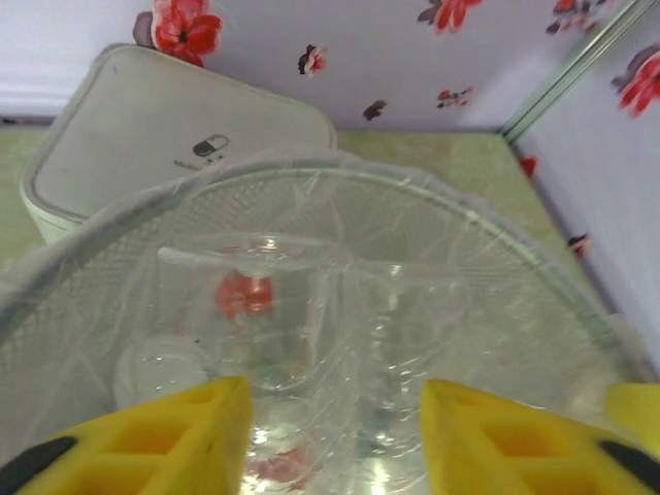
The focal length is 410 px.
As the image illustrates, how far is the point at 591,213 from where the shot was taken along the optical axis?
0.674 metres

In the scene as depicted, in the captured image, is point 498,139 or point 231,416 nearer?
point 231,416

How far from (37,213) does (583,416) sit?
38.2 cm

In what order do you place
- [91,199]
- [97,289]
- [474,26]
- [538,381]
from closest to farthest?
[97,289] < [538,381] < [91,199] < [474,26]

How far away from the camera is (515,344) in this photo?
20.5 cm

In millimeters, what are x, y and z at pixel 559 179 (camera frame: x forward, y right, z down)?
(716, 409, -120)

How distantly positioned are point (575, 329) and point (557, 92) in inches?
25.29

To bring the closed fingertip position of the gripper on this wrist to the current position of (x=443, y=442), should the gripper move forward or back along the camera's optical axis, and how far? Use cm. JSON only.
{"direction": "back", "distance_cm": 1.9}

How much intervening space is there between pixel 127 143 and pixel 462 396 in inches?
14.71

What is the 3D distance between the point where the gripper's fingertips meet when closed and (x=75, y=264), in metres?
0.087

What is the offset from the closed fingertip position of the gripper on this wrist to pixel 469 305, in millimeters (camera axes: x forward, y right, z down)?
(115, 71, 1)

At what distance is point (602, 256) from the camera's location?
665 millimetres

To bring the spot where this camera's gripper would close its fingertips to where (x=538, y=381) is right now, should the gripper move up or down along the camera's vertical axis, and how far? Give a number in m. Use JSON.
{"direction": "down", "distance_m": 0.037}

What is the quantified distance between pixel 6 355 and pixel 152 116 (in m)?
0.332

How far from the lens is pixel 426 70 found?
580 millimetres

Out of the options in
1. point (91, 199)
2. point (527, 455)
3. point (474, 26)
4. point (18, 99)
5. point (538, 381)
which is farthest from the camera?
point (474, 26)

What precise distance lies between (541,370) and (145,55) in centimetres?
45.0

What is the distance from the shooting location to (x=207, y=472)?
6.6 cm

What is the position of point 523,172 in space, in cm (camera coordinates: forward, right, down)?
(71.6, 34.4, -13.2)

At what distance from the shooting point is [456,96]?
64.9 centimetres

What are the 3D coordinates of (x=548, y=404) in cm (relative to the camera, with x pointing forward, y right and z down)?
(19.7, 10.7, 7.7)

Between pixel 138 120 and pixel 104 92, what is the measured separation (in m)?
0.042

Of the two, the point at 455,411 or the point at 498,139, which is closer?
the point at 455,411

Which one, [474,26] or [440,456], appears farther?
[474,26]

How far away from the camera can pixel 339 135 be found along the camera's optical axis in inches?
23.65

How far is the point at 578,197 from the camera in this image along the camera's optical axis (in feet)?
2.264

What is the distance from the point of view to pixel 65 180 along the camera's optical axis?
1.075 feet
